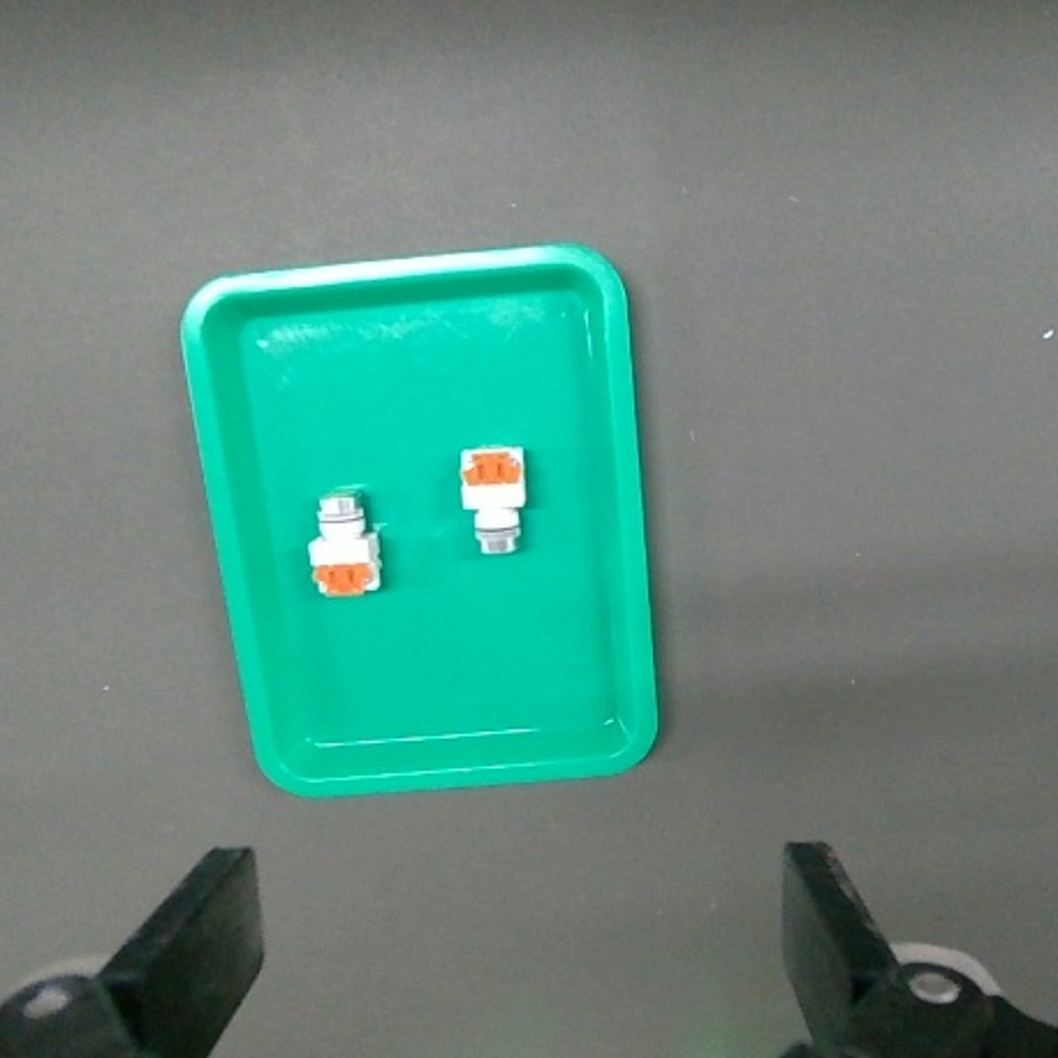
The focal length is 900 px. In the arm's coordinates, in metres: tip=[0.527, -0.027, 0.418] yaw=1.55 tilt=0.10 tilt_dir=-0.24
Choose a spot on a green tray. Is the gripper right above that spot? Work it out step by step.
Green tray: pixel (485, 670)
Going straight down, the gripper lands at: (579, 540)
Gap right in the picture: about -0.065 m
Gap up in the picture: about -0.087 m
Picture right, in the arm's axes = (cos(yaw), sin(yaw)) = (cos(1.55), sin(1.55)) = (0.021, 1.000)
Picture up, in the arm's axes = (-sin(yaw), cos(yaw)) = (-1.000, 0.021)
Move = gap right * picture right + gap up * picture up = -0.065 * (0.021, 1.000) + (-0.087) * (-1.000, 0.021) = (0.086, -0.067) m
Target = tip + move = (0.527, -0.027) + (0.086, -0.067) = (0.613, -0.094) m
Length of the move = sqrt(0.086^2 + (-0.067)^2) = 0.109 m
Lined up (within 0.02 m)? 0.109 >= 0.02, so no
